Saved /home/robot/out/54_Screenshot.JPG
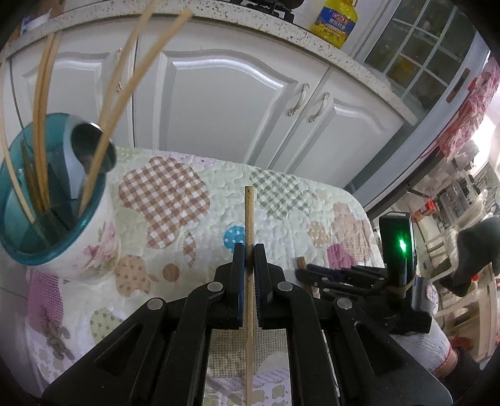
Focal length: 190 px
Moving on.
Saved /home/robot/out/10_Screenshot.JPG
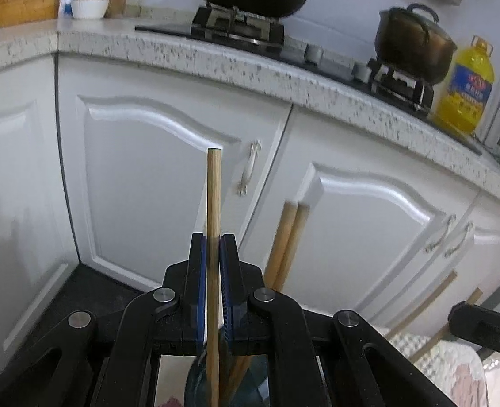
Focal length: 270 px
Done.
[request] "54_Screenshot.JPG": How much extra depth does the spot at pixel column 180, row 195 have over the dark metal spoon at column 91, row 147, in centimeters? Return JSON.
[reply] {"estimate_cm": 17.5}
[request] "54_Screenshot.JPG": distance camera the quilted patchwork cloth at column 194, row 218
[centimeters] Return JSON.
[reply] {"estimate_cm": 24.3}
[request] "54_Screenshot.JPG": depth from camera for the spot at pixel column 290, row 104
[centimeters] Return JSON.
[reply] {"estimate_cm": 44.9}
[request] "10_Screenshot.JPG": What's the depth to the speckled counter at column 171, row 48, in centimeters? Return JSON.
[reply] {"estimate_cm": 33.2}
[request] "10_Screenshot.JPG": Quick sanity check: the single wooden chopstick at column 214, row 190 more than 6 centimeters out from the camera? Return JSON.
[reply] {"estimate": true}
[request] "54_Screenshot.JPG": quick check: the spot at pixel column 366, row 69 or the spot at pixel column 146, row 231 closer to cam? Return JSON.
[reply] {"estimate": "spot at pixel column 146, row 231"}
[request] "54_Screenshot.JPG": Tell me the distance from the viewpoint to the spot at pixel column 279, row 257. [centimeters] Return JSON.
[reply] {"estimate_cm": 25.3}
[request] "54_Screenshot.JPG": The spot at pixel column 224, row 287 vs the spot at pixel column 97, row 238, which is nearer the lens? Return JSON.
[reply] {"estimate": "spot at pixel column 224, row 287"}
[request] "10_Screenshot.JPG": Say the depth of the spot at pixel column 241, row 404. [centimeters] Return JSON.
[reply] {"estimate_cm": 17.8}
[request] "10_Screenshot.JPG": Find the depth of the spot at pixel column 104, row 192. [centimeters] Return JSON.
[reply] {"estimate_cm": 54.8}
